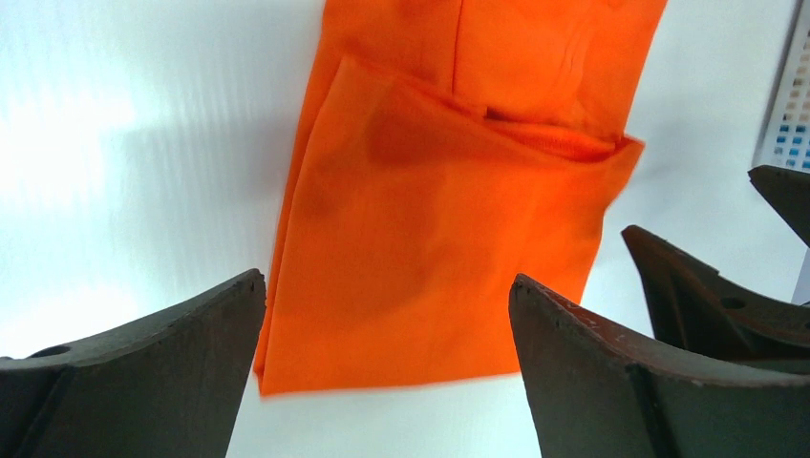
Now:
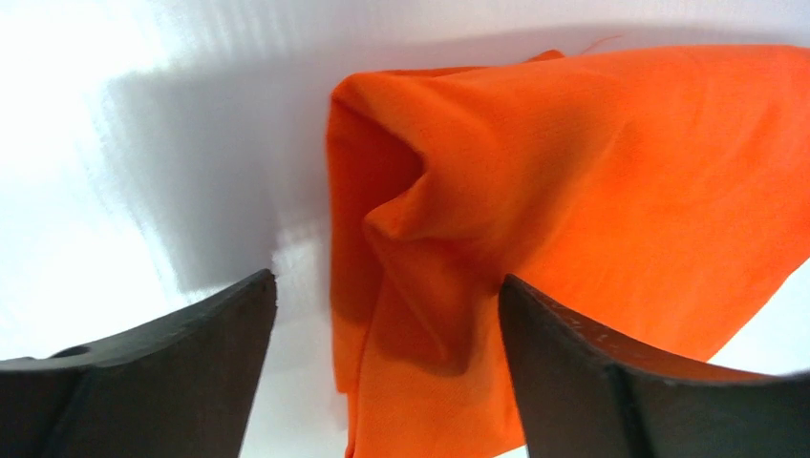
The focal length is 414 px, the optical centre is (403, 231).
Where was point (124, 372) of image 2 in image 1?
on the gripper
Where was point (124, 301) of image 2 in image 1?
[82, 240]
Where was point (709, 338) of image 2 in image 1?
hidden
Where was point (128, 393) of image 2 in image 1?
on the gripper
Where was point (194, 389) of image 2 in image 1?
on the gripper
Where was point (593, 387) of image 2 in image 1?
on the gripper
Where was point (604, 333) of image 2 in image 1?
on the gripper
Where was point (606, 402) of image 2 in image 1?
on the gripper
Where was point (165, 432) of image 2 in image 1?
on the gripper
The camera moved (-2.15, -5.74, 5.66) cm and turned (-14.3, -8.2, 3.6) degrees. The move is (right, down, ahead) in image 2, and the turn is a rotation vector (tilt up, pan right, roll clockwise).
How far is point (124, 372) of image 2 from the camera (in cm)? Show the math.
In image 1: it moves with the camera, so can't triangulate
Depth ≈ 6.9 cm
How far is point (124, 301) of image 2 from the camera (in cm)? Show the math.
In image 1: (82, 240)
Lens distortion: small
Corrected for the turn = (82, 240) rotated by (14.3, 8.2, -3.6) degrees = (161, 156)
Parallax in y = 156 − 301 = -145 px
Pixels from centre = 156 − 231 = -75 px
Depth = (focal length × move down − pixels from centre × move ahead) / parallax = (414 × (-5.74) − (-75) × 5.66) / (-145) = (-2376.36 − (-424.5)) / (-145) = -1951.86 / (-145) = 13.5 cm
